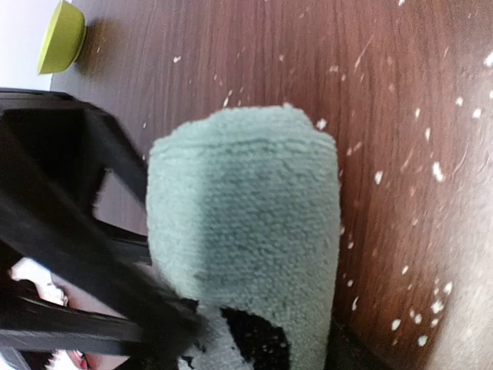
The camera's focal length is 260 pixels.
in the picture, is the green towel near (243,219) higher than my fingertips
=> yes
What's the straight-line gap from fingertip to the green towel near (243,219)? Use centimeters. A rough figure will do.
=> 5 cm
